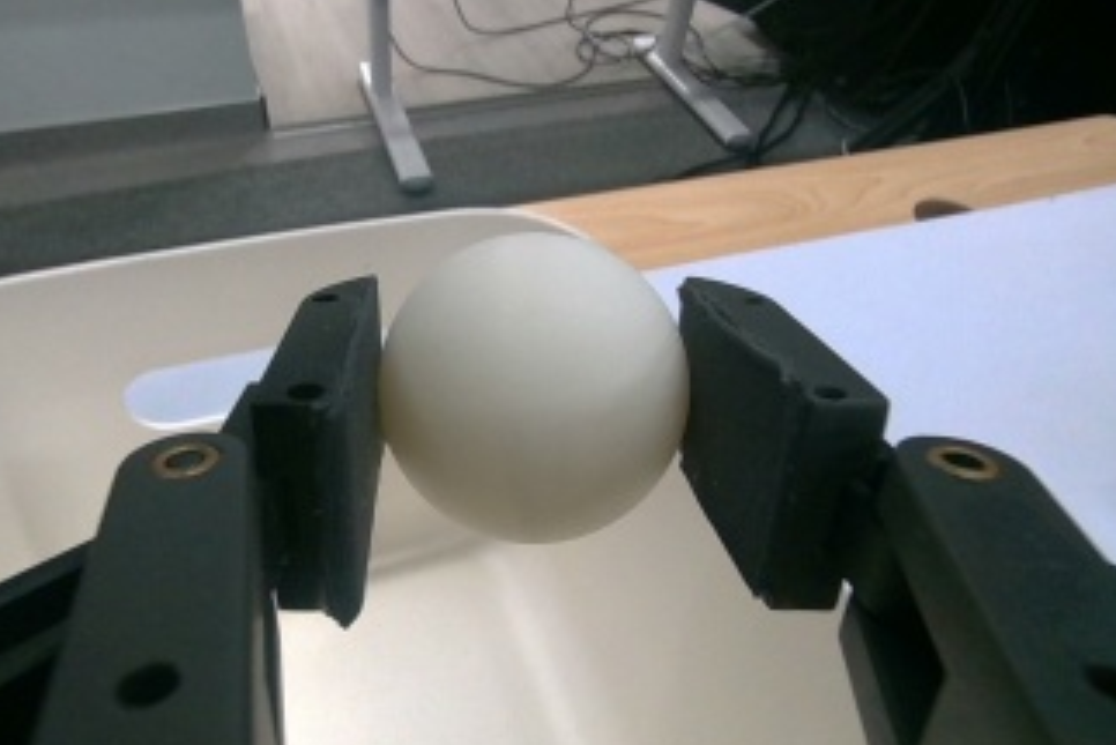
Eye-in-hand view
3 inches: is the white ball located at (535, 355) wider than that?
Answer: no
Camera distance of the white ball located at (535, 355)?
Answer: around 4.0 inches
